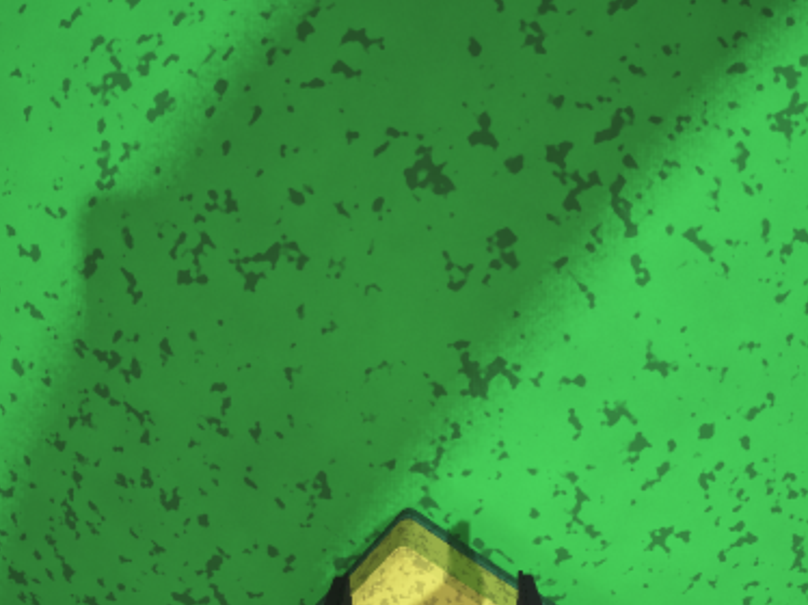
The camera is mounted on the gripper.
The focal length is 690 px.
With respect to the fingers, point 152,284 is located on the left.
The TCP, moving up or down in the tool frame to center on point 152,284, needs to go 68 mm up.
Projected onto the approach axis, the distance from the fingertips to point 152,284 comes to 49 mm.
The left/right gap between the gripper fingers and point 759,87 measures 89 mm to the right.
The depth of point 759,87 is 166 mm.
